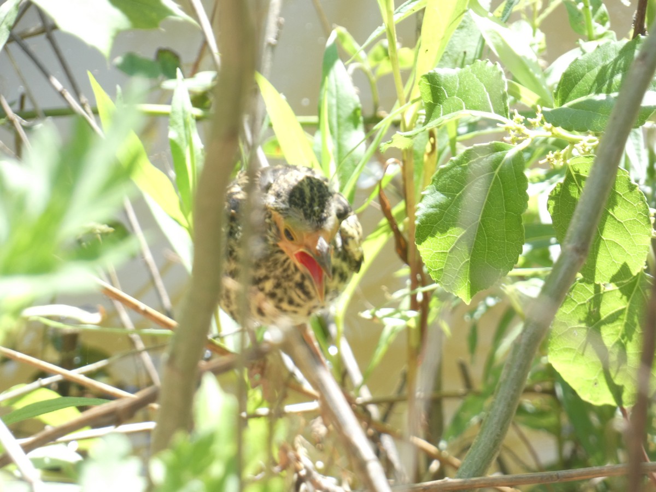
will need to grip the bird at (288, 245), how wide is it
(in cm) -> ~6.6 centimeters
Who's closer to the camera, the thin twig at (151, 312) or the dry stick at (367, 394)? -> the thin twig
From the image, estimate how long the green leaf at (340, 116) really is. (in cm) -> ~8.1 centimeters
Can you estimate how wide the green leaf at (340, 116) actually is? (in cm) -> ~2.0 centimeters
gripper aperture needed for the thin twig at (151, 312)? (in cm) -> ~0.4 centimeters
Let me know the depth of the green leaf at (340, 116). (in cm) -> ~44.3 centimeters
